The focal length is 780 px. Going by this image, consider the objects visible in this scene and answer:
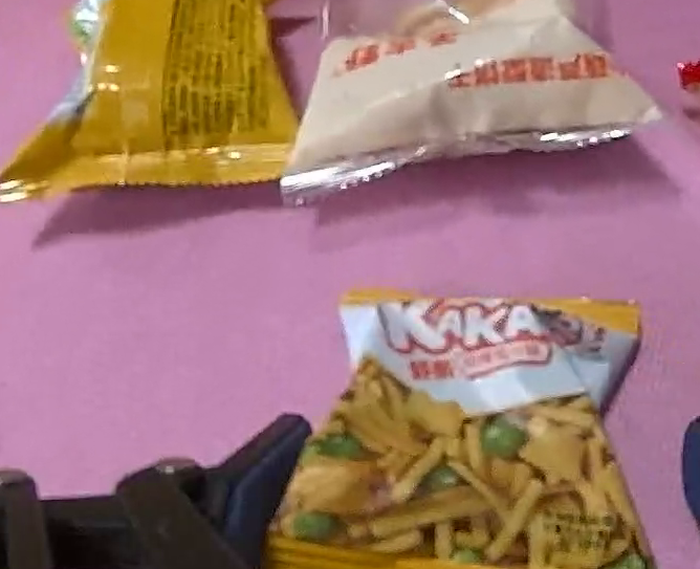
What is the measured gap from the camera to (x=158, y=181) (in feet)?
0.69

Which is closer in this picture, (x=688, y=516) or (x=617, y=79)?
(x=688, y=516)

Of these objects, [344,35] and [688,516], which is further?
[344,35]

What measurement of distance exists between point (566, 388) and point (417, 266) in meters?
0.07

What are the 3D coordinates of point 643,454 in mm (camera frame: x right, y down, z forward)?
(61, 37, 154)

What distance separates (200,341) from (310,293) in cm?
3.1

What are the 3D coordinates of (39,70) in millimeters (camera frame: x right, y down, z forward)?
(-129, -83, 291)

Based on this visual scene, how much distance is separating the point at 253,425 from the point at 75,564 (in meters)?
0.08

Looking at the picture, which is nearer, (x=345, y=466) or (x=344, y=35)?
(x=345, y=466)

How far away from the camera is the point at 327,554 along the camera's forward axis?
0.396ft

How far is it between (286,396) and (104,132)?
9.1 cm

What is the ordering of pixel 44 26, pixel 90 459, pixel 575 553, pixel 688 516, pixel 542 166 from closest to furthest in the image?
pixel 575 553, pixel 688 516, pixel 90 459, pixel 542 166, pixel 44 26

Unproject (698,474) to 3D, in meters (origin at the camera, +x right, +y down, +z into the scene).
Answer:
(0.061, 0.035, 0.127)

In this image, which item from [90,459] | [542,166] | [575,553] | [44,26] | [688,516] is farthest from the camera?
[44,26]

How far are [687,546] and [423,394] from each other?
0.205 feet

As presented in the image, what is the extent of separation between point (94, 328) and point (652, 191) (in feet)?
0.51

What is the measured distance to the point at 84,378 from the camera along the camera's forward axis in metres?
0.19

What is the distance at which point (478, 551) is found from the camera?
0.390 feet

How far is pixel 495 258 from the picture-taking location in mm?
194

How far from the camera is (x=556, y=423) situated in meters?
0.13

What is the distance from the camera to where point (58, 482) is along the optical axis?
176 mm

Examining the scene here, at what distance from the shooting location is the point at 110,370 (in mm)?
194

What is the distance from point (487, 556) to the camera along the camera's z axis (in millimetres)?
118
